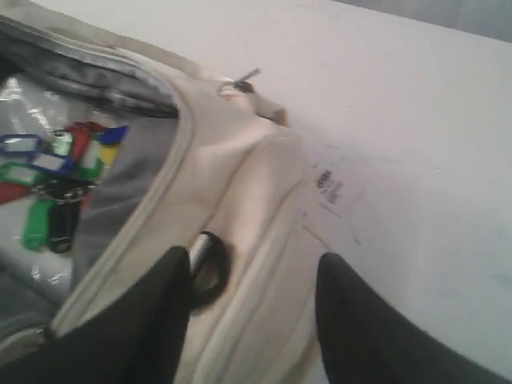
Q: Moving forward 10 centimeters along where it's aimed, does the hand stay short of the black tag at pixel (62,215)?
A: yes
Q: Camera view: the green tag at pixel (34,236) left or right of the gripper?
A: left
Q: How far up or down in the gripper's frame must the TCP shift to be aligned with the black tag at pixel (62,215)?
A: down 9.0 centimeters
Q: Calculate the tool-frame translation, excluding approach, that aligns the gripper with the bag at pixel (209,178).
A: left 2.9 centimeters; down 2.2 centimeters
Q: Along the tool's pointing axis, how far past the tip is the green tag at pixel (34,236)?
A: 21.5 centimeters
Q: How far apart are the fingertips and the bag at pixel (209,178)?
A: 15.0 centimeters
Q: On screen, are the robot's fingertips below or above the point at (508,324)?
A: above
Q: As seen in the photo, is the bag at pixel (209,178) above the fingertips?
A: yes
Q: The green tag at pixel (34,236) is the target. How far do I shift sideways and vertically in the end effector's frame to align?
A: left 19.4 centimeters; down 10.4 centimeters
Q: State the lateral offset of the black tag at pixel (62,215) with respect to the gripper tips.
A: left 17.2 centimeters
